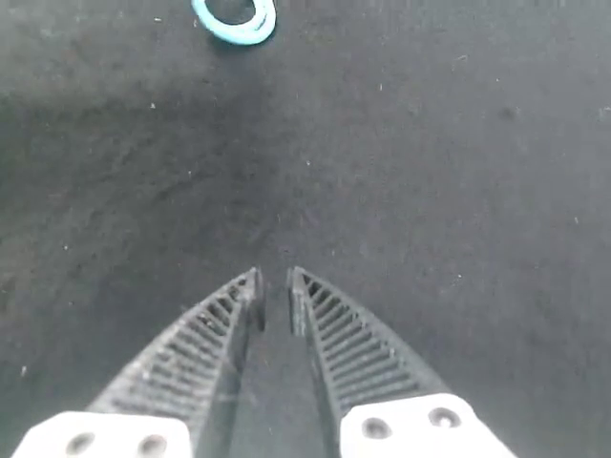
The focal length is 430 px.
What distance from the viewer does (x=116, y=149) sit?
0.690 ft

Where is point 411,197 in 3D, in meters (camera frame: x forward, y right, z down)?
(0.216, 0.049, -0.016)

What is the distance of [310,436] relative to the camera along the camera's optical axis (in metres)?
0.17

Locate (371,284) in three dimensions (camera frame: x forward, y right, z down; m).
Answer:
(0.197, 0.026, 0.025)

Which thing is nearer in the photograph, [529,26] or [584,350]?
[584,350]

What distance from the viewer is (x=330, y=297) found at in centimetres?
11.8

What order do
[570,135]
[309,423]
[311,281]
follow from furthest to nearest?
[570,135], [309,423], [311,281]

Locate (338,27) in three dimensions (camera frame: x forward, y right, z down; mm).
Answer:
(256, 14, -120)

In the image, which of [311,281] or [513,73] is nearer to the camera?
[311,281]

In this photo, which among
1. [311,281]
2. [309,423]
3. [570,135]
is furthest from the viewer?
[570,135]

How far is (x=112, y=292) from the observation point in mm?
184

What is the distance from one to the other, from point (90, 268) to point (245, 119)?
4.05 inches

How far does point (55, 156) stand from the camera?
0.20m

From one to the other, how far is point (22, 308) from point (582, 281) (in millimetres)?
250

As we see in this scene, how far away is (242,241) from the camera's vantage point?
0.20 metres

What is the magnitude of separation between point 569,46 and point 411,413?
0.28m

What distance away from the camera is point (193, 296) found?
0.613 ft

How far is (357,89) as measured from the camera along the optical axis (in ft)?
0.78

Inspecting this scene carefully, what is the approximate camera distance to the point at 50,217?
0.19 meters

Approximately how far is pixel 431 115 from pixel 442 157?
0.03 m

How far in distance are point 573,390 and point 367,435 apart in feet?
0.51

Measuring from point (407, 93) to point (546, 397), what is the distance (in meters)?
0.17
